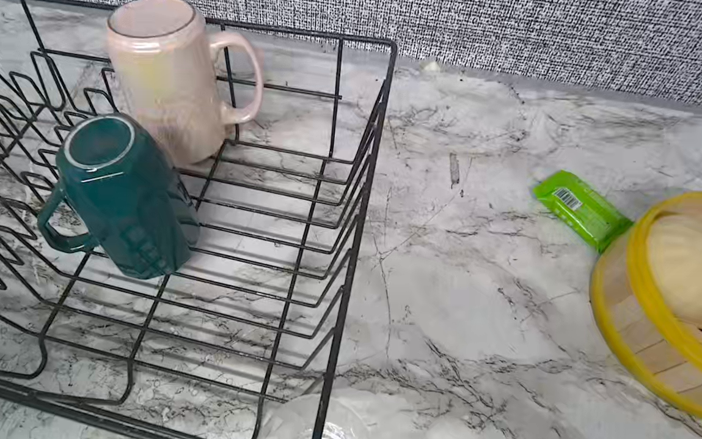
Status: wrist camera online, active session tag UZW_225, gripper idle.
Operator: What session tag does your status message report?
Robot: The active session tag is UZW_225.
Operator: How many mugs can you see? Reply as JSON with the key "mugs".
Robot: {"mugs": 2}
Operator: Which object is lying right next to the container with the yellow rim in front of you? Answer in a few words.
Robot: The bright green packet
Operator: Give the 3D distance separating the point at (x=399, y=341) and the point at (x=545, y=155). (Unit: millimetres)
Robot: About 274 mm.
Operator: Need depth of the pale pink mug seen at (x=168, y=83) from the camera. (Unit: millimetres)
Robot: About 343 mm.
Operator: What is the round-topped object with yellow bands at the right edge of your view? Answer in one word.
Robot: Basket
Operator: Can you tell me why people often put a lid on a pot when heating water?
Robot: A lid keeps heat and steam in, so the water boils faster.
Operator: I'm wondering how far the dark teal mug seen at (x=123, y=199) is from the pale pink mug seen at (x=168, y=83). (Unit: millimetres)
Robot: About 115 mm.
